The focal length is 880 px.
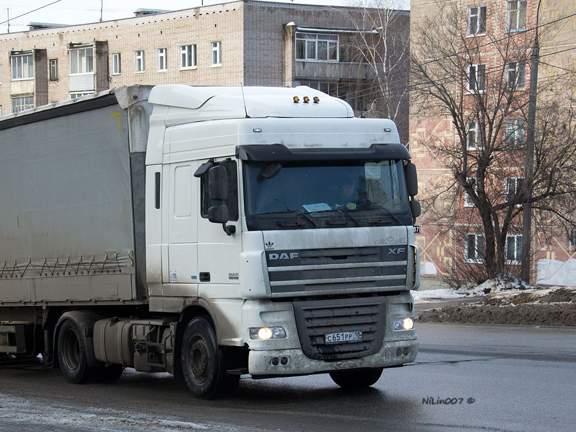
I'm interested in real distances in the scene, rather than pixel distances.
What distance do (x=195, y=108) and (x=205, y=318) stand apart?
231 cm

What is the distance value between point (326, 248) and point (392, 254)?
2.64 ft

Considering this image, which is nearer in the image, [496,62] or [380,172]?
[380,172]

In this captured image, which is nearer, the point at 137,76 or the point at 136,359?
the point at 136,359

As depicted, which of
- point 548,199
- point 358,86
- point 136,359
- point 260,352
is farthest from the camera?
point 358,86

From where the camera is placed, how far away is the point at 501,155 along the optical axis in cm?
2729

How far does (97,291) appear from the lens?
10.8 meters

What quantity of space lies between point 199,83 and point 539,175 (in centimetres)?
2824

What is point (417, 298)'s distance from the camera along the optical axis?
27.7m

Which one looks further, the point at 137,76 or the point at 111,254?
the point at 137,76

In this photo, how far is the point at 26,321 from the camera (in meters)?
12.4

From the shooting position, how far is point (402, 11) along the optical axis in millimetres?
52877

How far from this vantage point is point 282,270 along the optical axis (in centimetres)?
863

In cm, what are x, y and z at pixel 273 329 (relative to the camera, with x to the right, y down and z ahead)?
(-14, 112, 862)

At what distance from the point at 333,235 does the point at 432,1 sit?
108ft

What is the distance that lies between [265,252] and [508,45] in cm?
2099

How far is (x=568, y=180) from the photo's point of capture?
25.9 metres

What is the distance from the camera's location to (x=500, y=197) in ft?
90.1

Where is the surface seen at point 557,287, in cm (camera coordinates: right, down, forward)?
(788, 209, 2570)

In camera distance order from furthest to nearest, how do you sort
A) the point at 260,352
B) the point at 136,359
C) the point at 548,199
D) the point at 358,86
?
the point at 358,86
the point at 548,199
the point at 136,359
the point at 260,352

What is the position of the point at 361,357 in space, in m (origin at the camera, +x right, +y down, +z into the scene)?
(0.75, 1.45, 8.99)

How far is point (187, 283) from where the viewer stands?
9.44m

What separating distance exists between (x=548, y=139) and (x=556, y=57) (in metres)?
8.84
